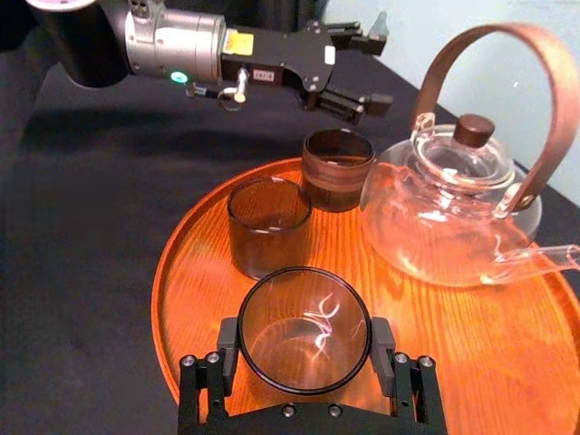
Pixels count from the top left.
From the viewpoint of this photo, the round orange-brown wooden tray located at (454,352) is 0.256 meters away.
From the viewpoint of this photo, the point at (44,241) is 0.323 meters away.
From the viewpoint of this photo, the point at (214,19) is 0.303 meters away.
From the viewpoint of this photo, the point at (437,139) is 0.289 meters away.
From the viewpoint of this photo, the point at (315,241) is 0.333 meters away.
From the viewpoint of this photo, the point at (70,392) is 0.227 meters away.
